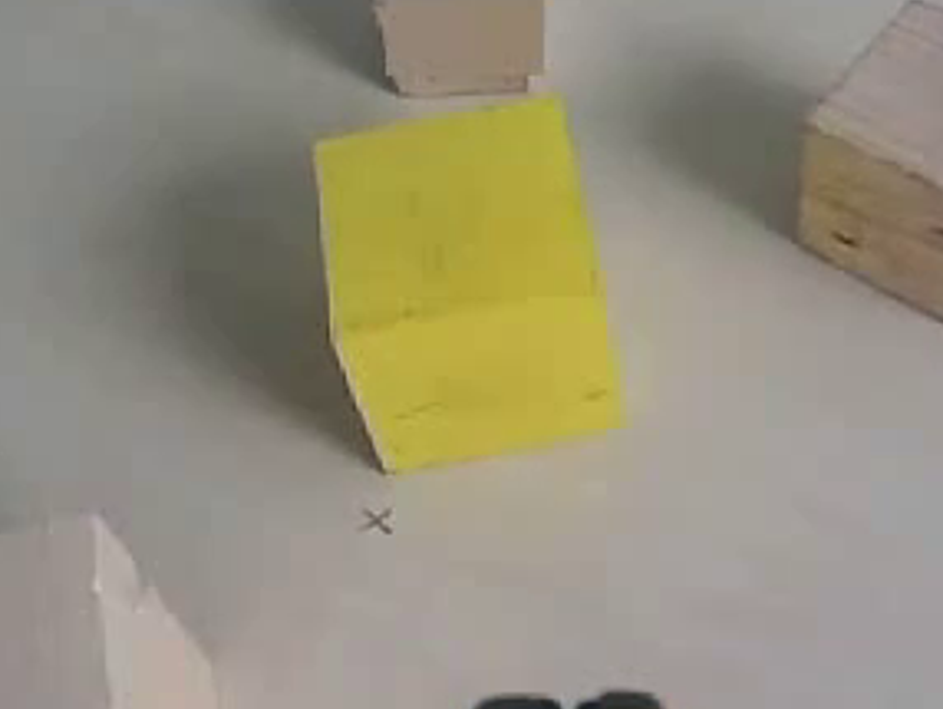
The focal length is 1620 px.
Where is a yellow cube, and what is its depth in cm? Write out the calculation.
Location: (469, 328)
Edge pixels: (431, 120), (494, 454)
Span in the image = sqrt((494 - 431)**2 + (454 - 120)**2) = 340 px
Physical span ~ 8.2 cm
Depth = focal length * physical span / span in the image = 1620 * 8.2 / 340 = 39.1 cm
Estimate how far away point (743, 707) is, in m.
0.359
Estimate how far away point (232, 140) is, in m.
0.469
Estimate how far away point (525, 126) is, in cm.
37.9
